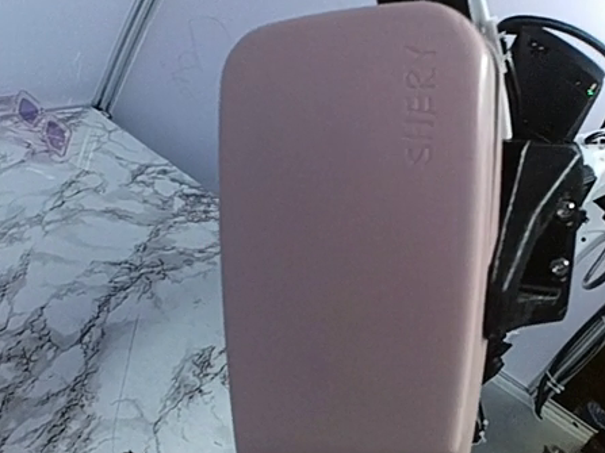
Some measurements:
Question: How far is the point at <329, 176> from me, looking through this camera (mm)? Digits only.
Answer: 99

Question: If you stretched a string from the point at <325, 379> straight to the point at <329, 176>, how long would it be (mm)? Digits only.
Answer: 50

Question: The point at <175, 135> is how far from the camera (mm)? Digits only.
Answer: 840

Question: I need to know if the point at <571, 80> is closer than 280 mm to the camera.
Answer: Yes

Question: camera to the point at <288, 310> distance pls
Measure in mm. Digits only.
Answer: 110

